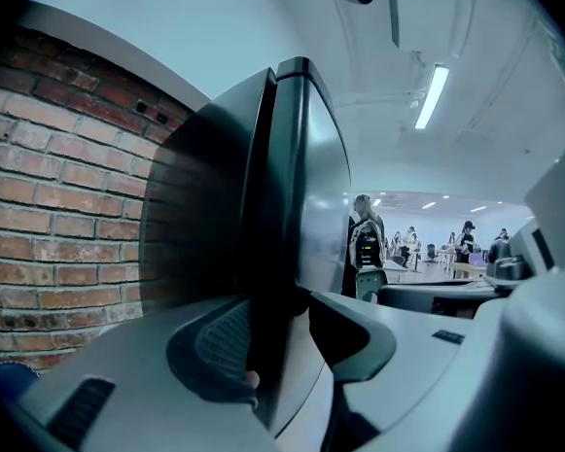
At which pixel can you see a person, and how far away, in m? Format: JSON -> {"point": [362, 206], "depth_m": 1.416}
